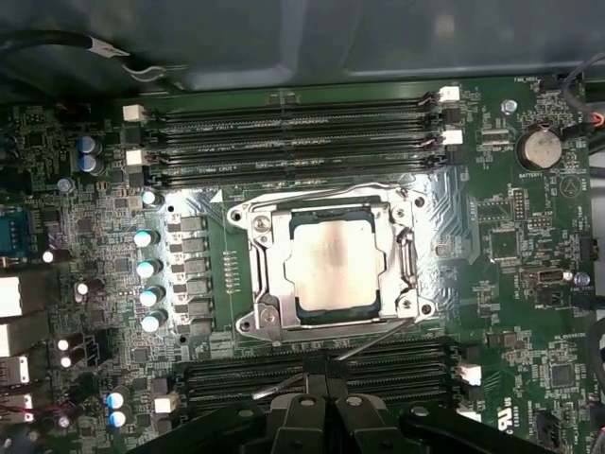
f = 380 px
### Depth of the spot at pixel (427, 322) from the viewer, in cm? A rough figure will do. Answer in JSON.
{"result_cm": 20}

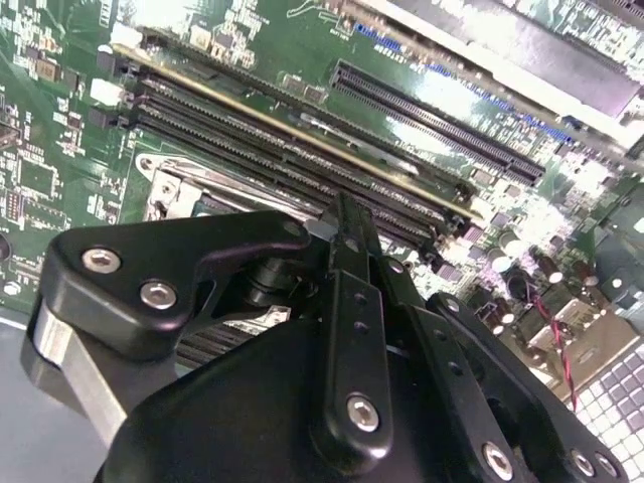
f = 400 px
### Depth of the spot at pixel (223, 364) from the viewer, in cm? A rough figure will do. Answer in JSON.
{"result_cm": 7}

